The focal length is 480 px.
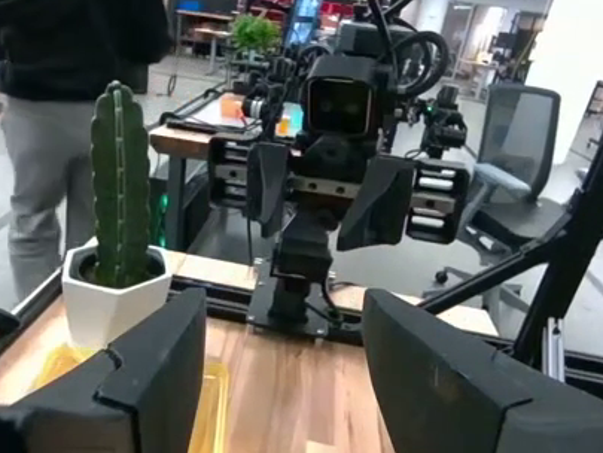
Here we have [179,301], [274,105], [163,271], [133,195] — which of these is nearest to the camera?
[179,301]

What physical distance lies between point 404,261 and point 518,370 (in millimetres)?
3054

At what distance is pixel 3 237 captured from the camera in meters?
2.452

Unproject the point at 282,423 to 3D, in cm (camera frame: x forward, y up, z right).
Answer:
(58.7, -24.1, -2.5)

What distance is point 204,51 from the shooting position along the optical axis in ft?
18.248

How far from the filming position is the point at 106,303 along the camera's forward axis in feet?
1.758

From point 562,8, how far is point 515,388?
5.756m

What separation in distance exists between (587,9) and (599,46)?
0.373 meters

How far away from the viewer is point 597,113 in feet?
18.714

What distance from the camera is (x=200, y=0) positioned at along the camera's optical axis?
5281 millimetres

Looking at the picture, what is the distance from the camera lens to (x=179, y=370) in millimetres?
77

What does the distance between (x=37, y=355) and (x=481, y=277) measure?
0.615m

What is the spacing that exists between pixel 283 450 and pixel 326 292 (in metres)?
0.274

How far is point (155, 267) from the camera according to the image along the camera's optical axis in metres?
0.606

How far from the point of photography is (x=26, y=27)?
1.183 meters

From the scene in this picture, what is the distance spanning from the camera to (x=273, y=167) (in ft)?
1.045

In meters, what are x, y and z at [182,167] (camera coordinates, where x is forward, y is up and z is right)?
(1.836, 0.229, -0.465)

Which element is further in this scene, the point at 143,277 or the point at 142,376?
the point at 143,277

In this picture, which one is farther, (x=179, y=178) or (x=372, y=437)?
(x=179, y=178)

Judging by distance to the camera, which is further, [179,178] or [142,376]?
[179,178]

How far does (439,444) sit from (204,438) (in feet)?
1.725

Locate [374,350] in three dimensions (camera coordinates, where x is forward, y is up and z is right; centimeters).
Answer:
(9.9, -2.5, 1.4)

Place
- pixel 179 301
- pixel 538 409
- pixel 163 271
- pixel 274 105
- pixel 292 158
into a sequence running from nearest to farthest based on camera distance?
pixel 538 409, pixel 179 301, pixel 292 158, pixel 163 271, pixel 274 105
